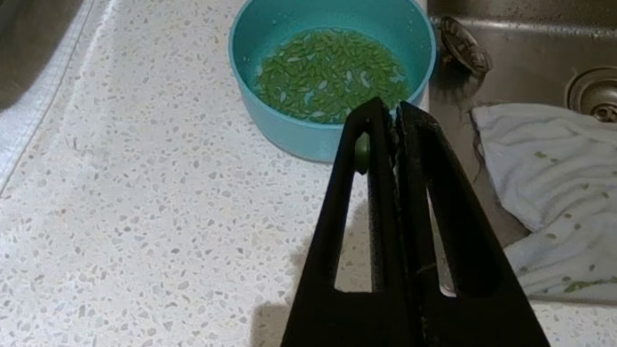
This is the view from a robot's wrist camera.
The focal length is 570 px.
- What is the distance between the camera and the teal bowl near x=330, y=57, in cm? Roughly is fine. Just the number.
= 32
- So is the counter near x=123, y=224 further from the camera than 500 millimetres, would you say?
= No
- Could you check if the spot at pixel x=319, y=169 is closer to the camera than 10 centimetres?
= No
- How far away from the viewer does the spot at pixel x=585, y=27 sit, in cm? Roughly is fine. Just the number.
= 60
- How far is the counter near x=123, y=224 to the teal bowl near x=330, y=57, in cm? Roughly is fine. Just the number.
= 14
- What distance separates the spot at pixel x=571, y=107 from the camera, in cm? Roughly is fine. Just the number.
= 57
